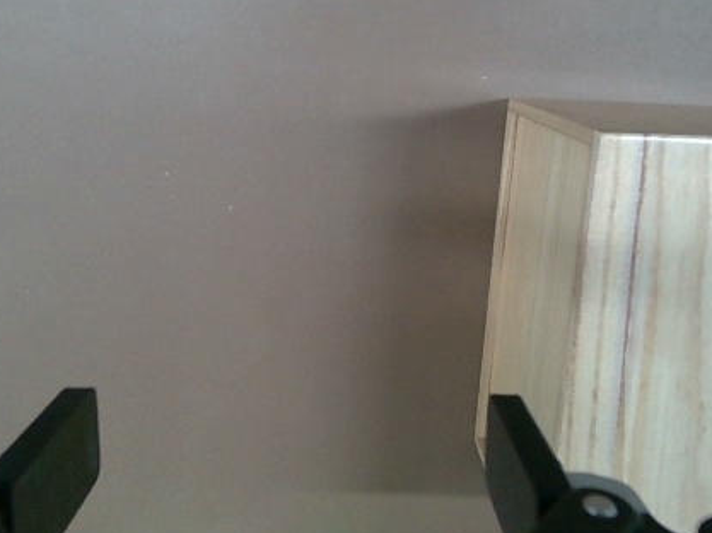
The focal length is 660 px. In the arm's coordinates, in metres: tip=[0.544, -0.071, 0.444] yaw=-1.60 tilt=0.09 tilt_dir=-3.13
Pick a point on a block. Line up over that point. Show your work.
Block: pixel (680, 327)
Spot straight below the gripper: (321, 162)
Error right in the image ≈ 0.229 m
Error up in the image ≈ -0.079 m
Image right, in the arm's axes = (cos(yaw), sin(yaw)) = (cos(-1.60), sin(-1.60)) = (-0.029, -1.000)
Image up, in the arm's axes = (-sin(yaw), cos(yaw)) = (1.000, -0.029)
Move = error right * image right + error up * image up = 0.229 * (-0.029, -1.000) + (-0.079) * (1.000, -0.029) = (-0.086, -0.227) m
Goal = tip + move = (0.544, -0.071) + (-0.086, -0.227) = (0.458, -0.298) m
Length of the move = sqrt((-0.086)^2 + (-0.227)^2) = 0.243 m
Already lined up (within 0.02 m)? 0.243 >= 0.02, so no
